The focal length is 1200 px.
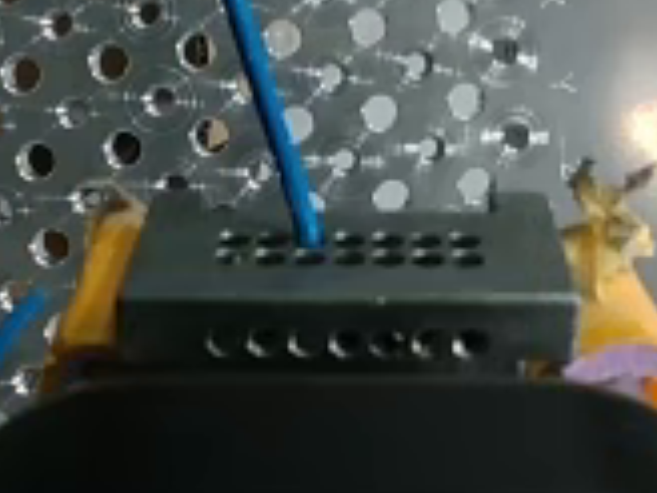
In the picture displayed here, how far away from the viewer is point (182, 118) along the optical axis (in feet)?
0.955

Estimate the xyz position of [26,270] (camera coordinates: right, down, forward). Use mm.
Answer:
(-73, 6, 295)

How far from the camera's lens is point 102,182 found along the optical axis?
29.2 centimetres

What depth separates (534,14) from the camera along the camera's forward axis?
0.952ft

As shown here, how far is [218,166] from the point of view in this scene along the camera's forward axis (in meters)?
0.294

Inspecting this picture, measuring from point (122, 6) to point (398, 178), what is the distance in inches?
3.07

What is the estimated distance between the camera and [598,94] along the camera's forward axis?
0.963 feet

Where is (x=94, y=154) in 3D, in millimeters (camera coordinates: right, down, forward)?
(-56, -22, 291)

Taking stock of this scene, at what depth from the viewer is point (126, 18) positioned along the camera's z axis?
285 mm

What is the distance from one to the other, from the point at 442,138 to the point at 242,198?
0.051 metres

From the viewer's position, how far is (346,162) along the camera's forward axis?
0.295m

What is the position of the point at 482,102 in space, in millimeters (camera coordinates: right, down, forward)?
(38, -35, 292)

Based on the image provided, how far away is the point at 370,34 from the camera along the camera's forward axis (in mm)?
289

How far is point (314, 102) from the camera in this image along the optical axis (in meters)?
0.292
